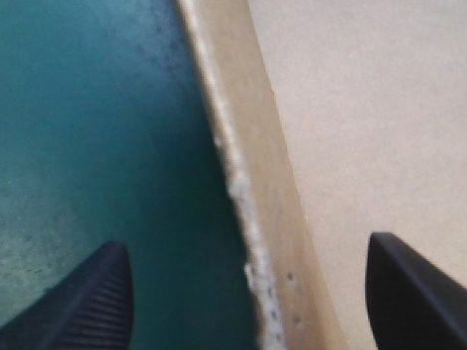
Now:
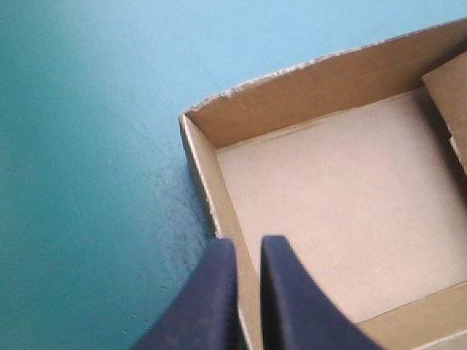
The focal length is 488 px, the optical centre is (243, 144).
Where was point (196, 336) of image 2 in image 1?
on the gripper
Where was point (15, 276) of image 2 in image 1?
out of view
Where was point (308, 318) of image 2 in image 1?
on the gripper
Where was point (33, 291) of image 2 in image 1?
out of view
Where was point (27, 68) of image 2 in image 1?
out of view
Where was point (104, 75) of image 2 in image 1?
out of view
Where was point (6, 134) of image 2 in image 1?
out of view
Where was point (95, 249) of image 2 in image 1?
out of view
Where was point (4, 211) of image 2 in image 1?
out of view
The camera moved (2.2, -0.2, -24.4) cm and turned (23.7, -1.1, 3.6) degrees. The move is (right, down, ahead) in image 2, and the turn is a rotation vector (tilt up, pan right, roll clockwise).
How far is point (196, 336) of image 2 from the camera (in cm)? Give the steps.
Same point in image 1: it moves with the camera, so can't triangulate
Estimated depth ~ 7.5 cm
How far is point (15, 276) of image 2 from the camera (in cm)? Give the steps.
Same point in image 1: out of view, so can't triangulate
Estimated depth ~ 40.5 cm
